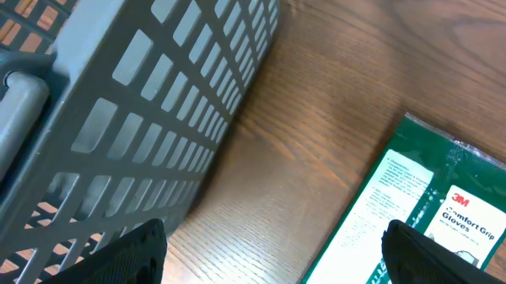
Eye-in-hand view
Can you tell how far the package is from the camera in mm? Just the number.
279
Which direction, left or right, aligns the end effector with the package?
right
